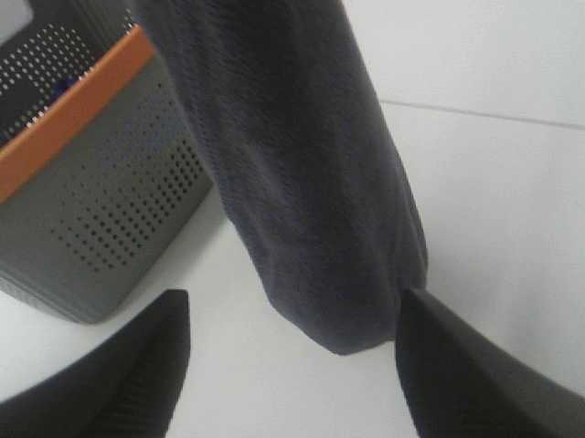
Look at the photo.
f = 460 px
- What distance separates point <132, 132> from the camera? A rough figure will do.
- Close to 38cm.
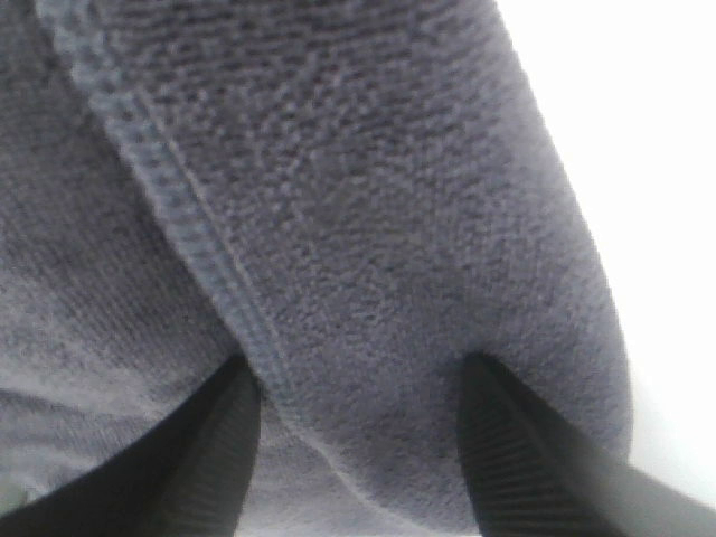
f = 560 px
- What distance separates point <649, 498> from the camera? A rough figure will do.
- Close to 7cm.
